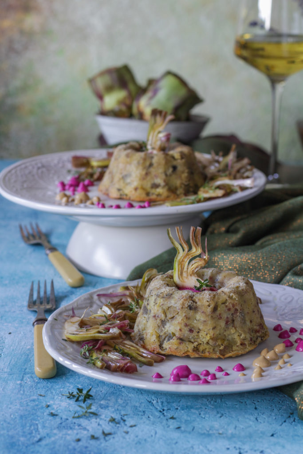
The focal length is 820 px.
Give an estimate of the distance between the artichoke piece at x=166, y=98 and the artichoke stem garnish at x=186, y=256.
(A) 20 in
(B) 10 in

(A) 20 in

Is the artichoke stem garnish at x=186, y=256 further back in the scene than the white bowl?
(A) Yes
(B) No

(B) No

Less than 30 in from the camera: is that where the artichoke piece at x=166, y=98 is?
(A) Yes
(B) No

(B) No

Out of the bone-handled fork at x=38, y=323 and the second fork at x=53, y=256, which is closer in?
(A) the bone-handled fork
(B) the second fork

(A) the bone-handled fork

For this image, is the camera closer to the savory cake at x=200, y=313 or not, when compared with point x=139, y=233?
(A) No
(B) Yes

(B) Yes

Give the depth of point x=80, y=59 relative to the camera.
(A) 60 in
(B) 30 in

(A) 60 in

